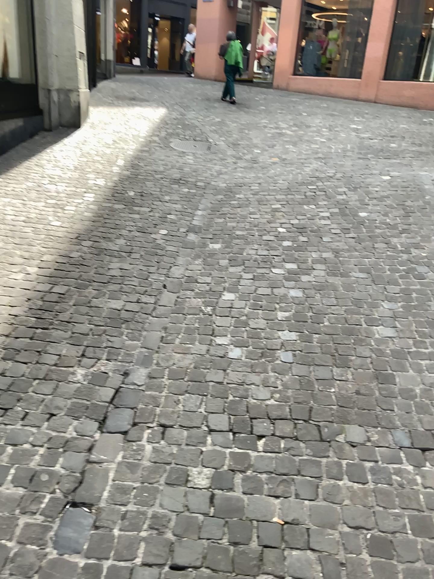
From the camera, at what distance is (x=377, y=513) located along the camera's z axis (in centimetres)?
172

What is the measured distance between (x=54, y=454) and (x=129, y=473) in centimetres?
32

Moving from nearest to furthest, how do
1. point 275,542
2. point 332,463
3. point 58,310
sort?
point 275,542 < point 332,463 < point 58,310

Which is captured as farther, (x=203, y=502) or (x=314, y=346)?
(x=314, y=346)

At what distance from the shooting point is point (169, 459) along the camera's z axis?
193 cm

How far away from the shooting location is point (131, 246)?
12.5 ft

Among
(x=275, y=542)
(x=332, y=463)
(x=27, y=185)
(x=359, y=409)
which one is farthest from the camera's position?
(x=27, y=185)

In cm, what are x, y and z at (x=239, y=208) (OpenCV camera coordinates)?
(23, -73, 470)

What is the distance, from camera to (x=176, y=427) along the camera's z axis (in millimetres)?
2094

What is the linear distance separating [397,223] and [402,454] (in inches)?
108

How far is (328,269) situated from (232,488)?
2054mm

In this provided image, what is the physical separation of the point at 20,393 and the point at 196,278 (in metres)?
1.50

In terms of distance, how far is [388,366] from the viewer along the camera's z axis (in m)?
2.48

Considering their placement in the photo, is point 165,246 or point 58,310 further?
point 165,246

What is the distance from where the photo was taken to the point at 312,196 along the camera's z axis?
498cm

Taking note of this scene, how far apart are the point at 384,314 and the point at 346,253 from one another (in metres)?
0.92

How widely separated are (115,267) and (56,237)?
714mm

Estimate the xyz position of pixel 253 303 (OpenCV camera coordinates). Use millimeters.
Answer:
(237, 127, 3072)

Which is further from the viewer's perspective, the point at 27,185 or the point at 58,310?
the point at 27,185

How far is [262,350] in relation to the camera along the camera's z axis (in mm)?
2615

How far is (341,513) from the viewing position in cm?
172

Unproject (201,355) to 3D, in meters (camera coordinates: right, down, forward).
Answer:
(-0.08, 0.39, 2.58)

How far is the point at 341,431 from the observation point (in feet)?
6.82
